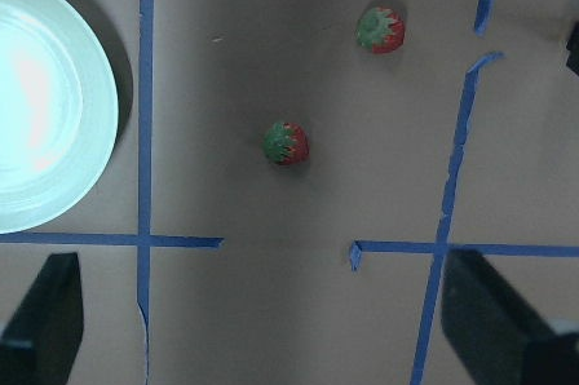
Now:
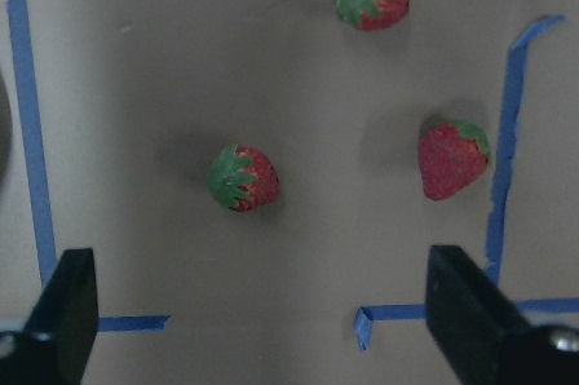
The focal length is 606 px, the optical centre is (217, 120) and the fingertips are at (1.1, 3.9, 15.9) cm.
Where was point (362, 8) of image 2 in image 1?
[374, 39]
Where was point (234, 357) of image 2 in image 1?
[264, 272]
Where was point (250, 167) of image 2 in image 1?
[292, 135]
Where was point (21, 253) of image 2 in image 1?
[126, 187]
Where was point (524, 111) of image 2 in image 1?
[473, 114]
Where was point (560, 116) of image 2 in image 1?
[497, 119]
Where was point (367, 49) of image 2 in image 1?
[375, 65]
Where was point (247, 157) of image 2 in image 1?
[290, 129]
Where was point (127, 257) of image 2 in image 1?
[199, 194]
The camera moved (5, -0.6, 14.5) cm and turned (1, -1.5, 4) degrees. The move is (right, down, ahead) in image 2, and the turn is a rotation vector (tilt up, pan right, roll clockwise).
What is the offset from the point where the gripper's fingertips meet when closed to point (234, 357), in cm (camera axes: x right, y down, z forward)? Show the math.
Match in image 1: (264, 272)
Lens distortion: small
Without the rotation = (264, 272) rotated by (-1, 1.5, -4) degrees = (291, 279)
Parallax in y = 279 − 357 = -78 px
Pixels from centre = 279 − 120 = 159 px
Depth = (focal length × move down − pixels from centre × move ahead) ÷ parallax = (606 × (-0.6) − 159 × 14.5) ÷ (-78) = (-363.6 − 2305.5) ÷ (-78) = -2669.1 ÷ (-78) = 34.2 cm
Right of the camera = (x − centre x) × depth ÷ focal length = (234 − 217) × 34.2 ÷ 606 = 1.0 cm
Down from the camera = (y − centre y) × depth ÷ focal length = (357 − 120) × 34.2 ÷ 606 = 13.4 cm
From the fingertips = (right, down, depth) − fingertips = (1.0, 13.4, 34.2) − (1.1, 3.9, 15.9) = (-0.1, 9.5, 18.3) cm
Between the fingers? no
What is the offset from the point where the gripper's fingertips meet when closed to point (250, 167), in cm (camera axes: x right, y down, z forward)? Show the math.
Match in image 1: (292, 135)
Lens distortion: small
Without the rotation = (292, 135) rotated by (-1, 1.5, -4) degrees = (309, 140)
Parallax in x = 309 − 250 = 59 px
Pixels from centre = 309 − 217 = 92 px
Depth = (focal length × move right − pixels from centre × move ahead) ÷ parallax = (606 × 5 − 92 × 14.5) ÷ 59 = (3030 − 1334) ÷ 59 = 1696 ÷ 59 = 28.7 cm
Right of the camera = (x − centre x) × depth ÷ focal length = (250 − 217) × 28.7 ÷ 606 = 1.6 cm
Down from the camera = (y − centre y) × depth ÷ focal length = (167 − 120) × 28.7 ÷ 606 = 2.2 cm
From the fingertips = (right, down, depth) − fingertips = (1.6, 2.2, 28.7) − (1.1, 3.9, 15.9) = (0.5, -1.7, 12.8) cm
Between the fingers? no
